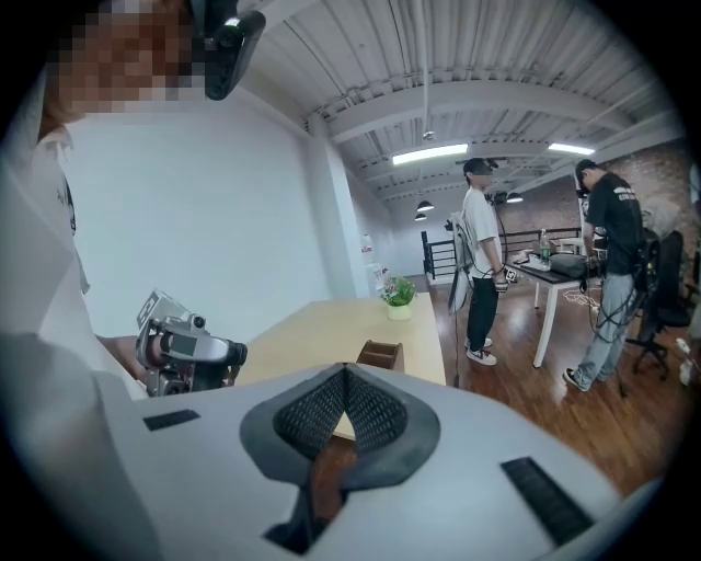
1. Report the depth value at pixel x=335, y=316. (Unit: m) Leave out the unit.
1.039
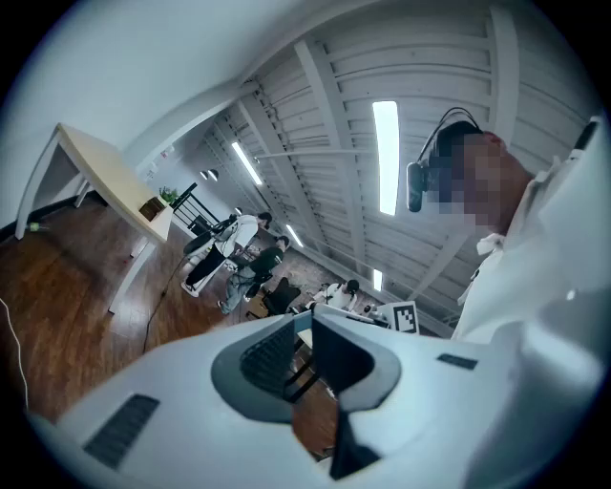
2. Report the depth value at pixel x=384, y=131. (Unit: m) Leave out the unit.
0.890
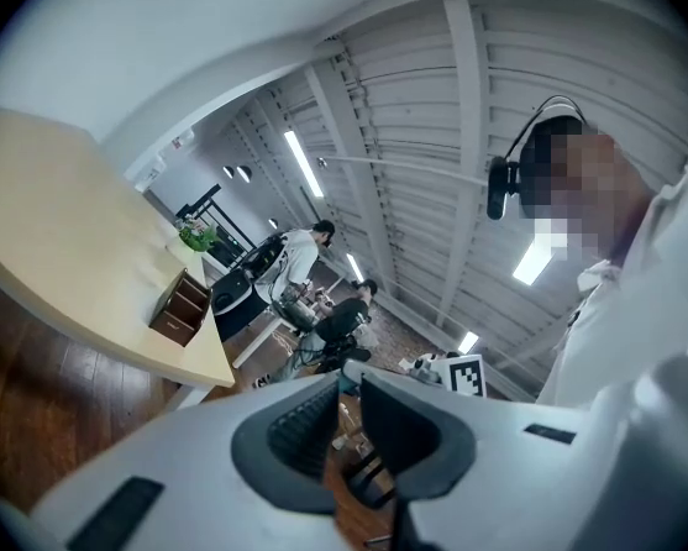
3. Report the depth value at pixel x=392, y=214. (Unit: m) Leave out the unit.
2.999
